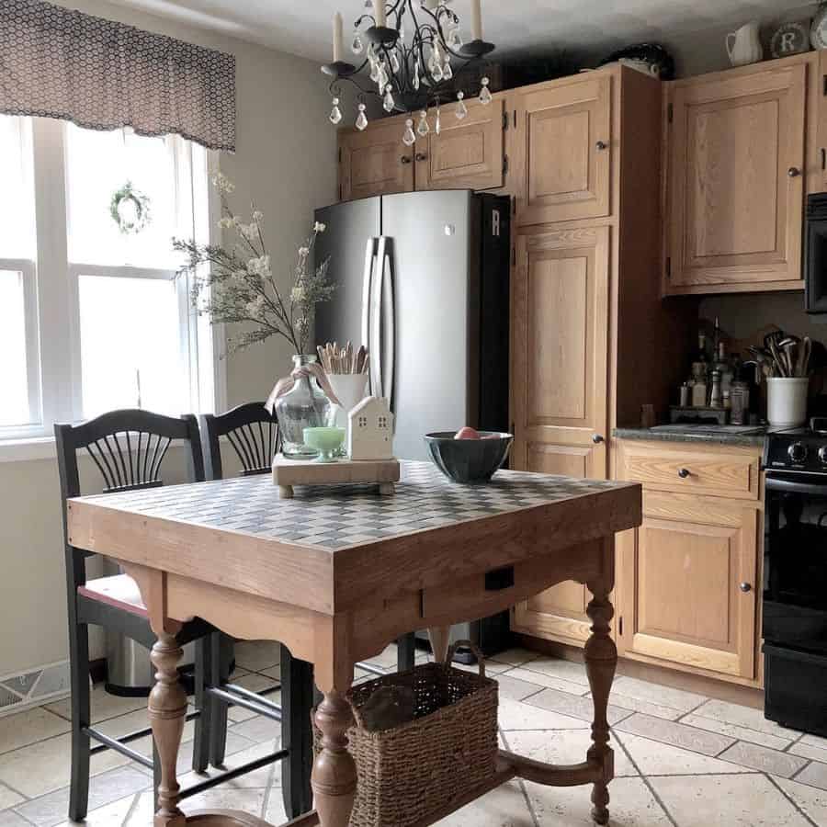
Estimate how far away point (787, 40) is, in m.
3.330
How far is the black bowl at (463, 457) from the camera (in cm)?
212.7
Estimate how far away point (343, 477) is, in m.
1.976
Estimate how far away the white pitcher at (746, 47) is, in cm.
336.5
